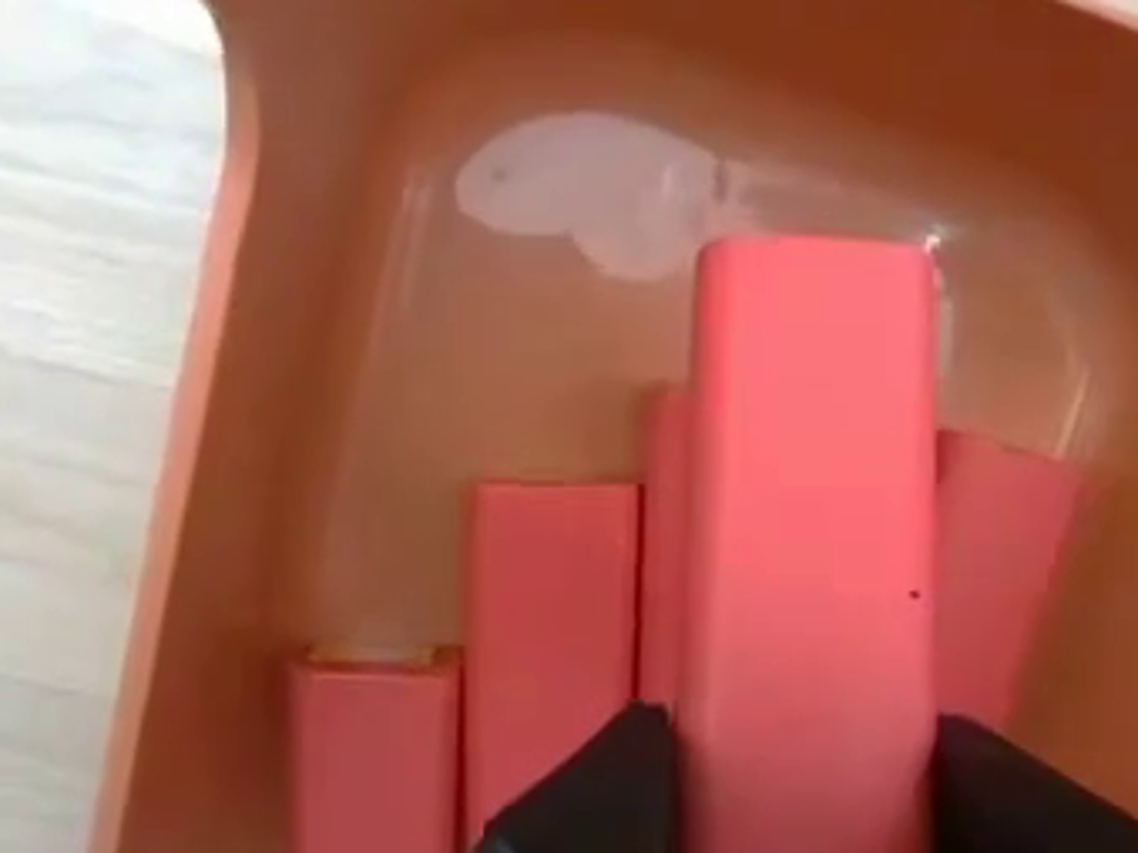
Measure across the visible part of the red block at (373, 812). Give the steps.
Real span ≈ 2.1 cm
Edges: (293, 812), (454, 812)
Span in the image = 454 - 293 = 161 px
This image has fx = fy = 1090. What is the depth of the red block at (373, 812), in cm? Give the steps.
Distance from the camera = focal length · real span / span in the image = 1090 · 2.1 / 161 = 14.2 cm
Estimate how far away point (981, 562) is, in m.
0.17
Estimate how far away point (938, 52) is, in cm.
12.6
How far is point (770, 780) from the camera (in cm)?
9.9
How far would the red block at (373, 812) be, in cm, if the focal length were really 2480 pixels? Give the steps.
Distance from the camera = focal length · real span / span in the image = 2480 · 2.1 / 161 = 32.3 cm
